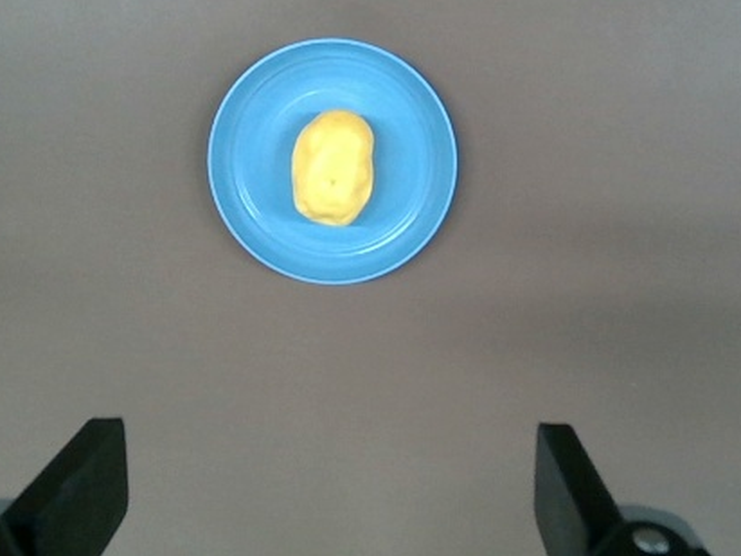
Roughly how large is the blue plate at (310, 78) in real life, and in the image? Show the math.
Actual size ~ 20.0 cm
Opposite edges: (209, 161), (455, 161)
Size in the image = 455 - 209 = 246 px
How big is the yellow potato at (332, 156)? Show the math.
Actual size ~ 8.9 cm
Opposite edges: (332, 110), (332, 225)
Size in the image = 225 - 110 = 115 px
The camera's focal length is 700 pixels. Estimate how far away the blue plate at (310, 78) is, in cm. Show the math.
Distance from the camera = focal length * actual size / size in the image = 700 * 20.0 / 246 = 56.9 cm
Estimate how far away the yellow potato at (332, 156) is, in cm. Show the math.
Distance from the camera = focal length * actual size / size in the image = 700 * 8.9 / 115 = 54.2 cm
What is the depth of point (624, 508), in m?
0.624
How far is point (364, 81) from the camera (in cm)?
56.0
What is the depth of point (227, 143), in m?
0.565
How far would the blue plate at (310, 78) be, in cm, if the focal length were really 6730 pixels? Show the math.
Distance from the camera = focal length * actual size / size in the image = 6730 * 20.0 / 246 = 547.2 cm
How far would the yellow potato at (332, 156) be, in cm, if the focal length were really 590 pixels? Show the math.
Distance from the camera = focal length * actual size / size in the image = 590 * 8.9 / 115 = 45.7 cm
